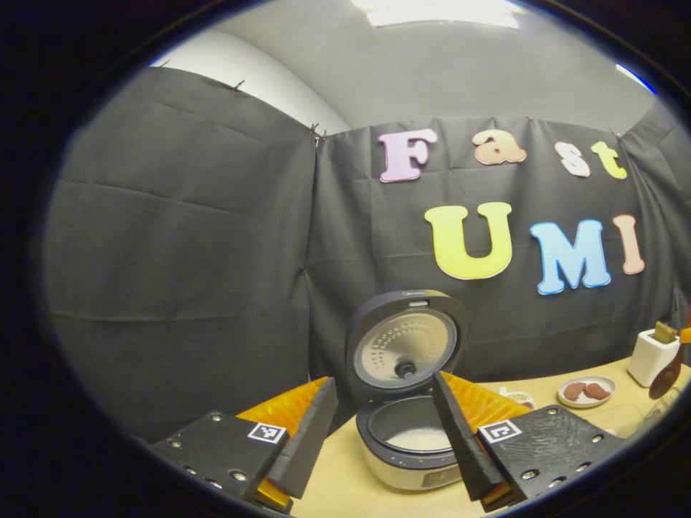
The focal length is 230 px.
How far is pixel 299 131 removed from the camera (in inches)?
46.76

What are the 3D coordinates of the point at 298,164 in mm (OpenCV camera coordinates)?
(-275, -579, 1142)

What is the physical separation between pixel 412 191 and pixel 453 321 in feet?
2.47

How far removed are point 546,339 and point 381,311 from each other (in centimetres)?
77.2

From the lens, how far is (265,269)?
896 mm

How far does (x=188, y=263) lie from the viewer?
2.051 feet

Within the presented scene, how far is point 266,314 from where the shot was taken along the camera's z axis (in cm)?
85.9

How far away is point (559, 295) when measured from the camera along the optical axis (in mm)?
580

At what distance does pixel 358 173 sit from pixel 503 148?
758 millimetres

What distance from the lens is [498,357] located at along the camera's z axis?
0.65 metres

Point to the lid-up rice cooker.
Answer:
[407,403]

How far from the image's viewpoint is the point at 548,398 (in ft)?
1.11

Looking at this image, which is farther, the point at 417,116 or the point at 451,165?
the point at 417,116

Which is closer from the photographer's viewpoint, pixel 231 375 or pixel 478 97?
pixel 231 375

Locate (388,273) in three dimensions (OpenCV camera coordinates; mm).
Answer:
(171, 67, 906)

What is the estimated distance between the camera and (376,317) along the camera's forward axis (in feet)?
1.15

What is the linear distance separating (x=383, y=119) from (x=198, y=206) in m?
3.11

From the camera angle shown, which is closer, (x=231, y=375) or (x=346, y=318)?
(x=231, y=375)
